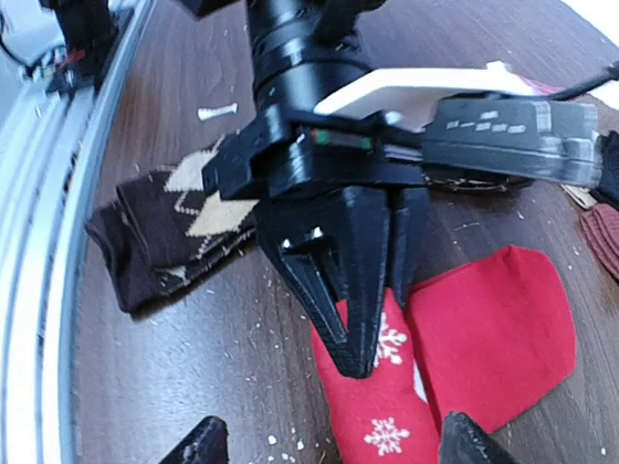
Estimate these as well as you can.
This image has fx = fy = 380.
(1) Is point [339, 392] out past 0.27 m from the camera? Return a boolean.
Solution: false
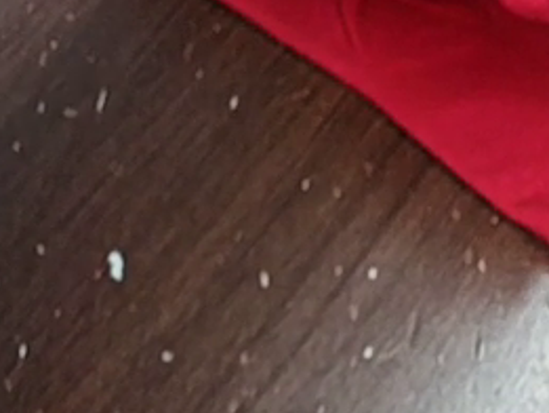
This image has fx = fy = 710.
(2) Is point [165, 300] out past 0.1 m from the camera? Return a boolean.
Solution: true
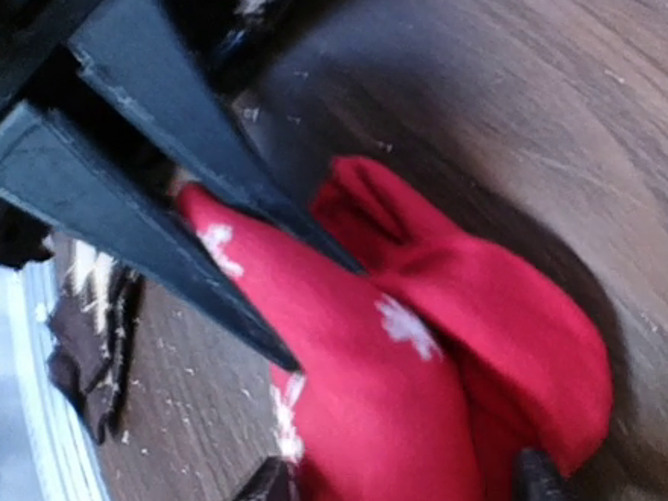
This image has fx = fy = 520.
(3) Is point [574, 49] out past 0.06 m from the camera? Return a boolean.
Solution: true
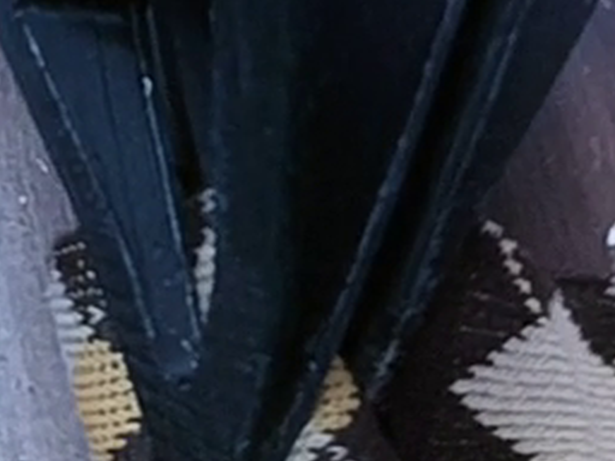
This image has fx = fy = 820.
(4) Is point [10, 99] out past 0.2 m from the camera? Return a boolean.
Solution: false
